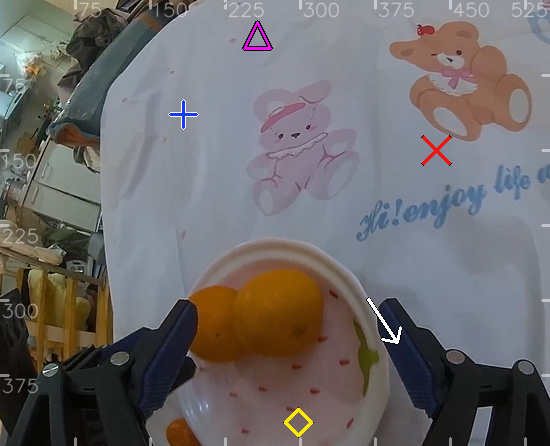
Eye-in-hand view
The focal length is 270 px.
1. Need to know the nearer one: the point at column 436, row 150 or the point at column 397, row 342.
point at column 397, row 342
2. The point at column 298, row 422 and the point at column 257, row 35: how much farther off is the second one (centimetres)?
17.0
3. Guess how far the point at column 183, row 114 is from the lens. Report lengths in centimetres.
38.5
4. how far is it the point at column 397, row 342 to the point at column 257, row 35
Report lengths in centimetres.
41.2
